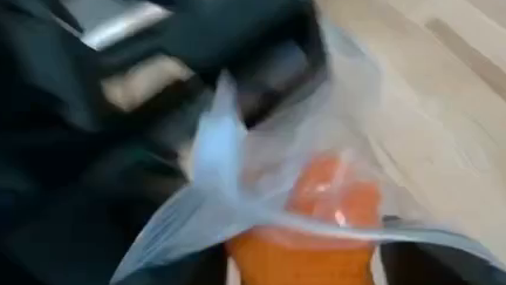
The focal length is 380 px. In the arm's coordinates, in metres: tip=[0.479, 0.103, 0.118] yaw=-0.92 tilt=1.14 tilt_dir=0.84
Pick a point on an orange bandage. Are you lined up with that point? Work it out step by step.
Orange bandage: at (302, 284)
Spot straight below the gripper: (309, 236)
Error right in the picture: about 0.000 m
Error up in the picture: about -0.019 m
Picture right, in the arm's axes = (cos(yaw), sin(yaw)) = (cos(-0.92), sin(-0.92)) = (0.606, -0.796)
Picture up, in the arm's axes = (-sin(yaw), cos(yaw)) = (0.796, 0.606)
Move = error right * picture right + error up * picture up = 0.000 * (0.606, -0.796) + (-0.019) * (0.796, 0.606) = (-0.015, -0.012) m
New position = tip + move = (0.479, 0.103) + (-0.015, -0.012) = (0.464, 0.091) m
Length of the move = sqrt((-0.015)^2 + (-0.012)^2) = 0.019 m
Lined up (within 0.02 m)? 0.019 < 0.02, so yes
